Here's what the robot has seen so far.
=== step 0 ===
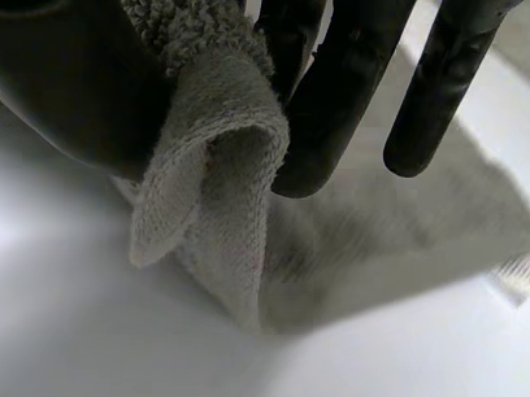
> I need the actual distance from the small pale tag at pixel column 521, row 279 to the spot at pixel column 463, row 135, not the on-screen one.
5.0 inches.
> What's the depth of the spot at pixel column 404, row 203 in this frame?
10.9 inches.
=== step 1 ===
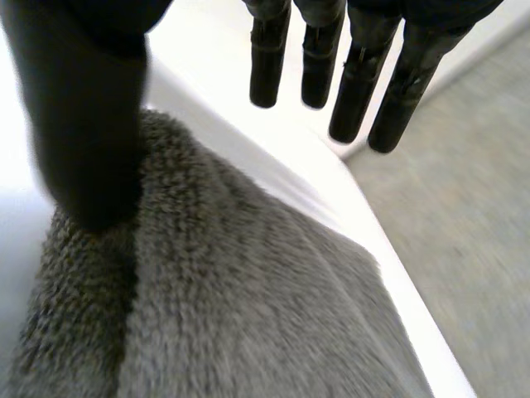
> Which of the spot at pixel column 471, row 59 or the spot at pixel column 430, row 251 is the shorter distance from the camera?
The spot at pixel column 430, row 251.
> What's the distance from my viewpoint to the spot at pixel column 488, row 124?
25.8 inches.
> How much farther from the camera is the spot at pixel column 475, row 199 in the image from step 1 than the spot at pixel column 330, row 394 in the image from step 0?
17.2 inches.
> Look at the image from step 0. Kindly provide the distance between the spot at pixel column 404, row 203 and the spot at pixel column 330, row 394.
5.1 inches.
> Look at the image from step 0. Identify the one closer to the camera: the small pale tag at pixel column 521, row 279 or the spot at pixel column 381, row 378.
The spot at pixel column 381, row 378.
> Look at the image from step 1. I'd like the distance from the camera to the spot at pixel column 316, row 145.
29.9 inches.
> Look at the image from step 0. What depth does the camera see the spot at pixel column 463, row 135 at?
14.8 inches.
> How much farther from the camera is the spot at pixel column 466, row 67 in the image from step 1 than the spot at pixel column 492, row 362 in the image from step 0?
20.0 inches.
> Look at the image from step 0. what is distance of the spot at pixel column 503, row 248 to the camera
11.8 inches.
